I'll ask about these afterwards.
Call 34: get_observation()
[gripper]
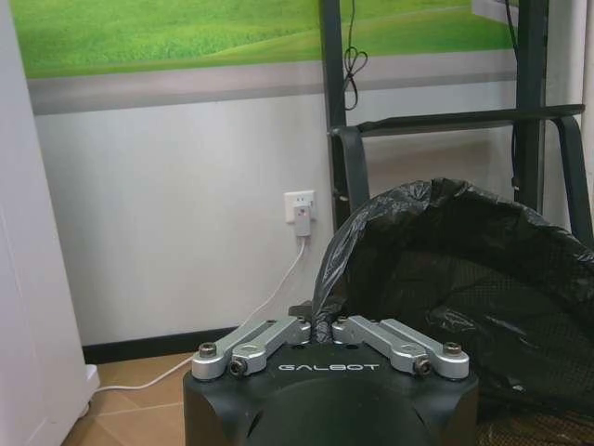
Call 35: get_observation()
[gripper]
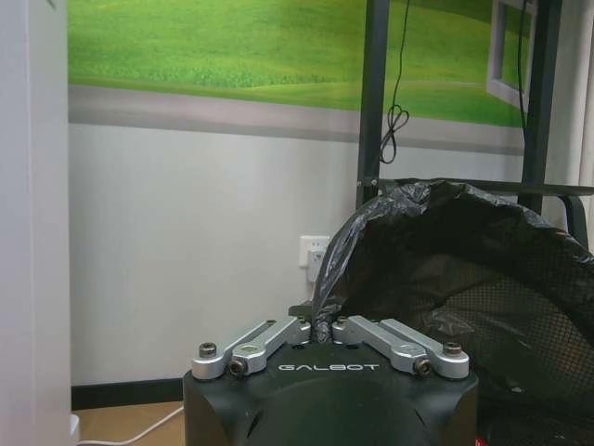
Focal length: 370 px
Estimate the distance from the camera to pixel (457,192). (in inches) ~9.6 in
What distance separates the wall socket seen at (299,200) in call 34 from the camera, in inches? ~39.8 in
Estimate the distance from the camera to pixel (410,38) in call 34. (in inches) ~38.4 in
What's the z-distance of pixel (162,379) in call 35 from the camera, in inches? ~36.5 in
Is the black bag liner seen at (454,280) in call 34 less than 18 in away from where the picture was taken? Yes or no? Yes
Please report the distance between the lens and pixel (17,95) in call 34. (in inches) ~25.1 in
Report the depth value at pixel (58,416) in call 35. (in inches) ~23.1 in
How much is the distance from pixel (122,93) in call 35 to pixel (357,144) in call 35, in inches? ~23.5 in
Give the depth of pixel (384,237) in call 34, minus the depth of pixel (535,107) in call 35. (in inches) -30.6 in
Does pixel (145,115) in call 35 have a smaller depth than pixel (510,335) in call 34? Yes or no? No
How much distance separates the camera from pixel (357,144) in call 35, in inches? ~39.3 in
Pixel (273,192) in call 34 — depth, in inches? ~39.7 in
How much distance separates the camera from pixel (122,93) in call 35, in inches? ~33.3 in
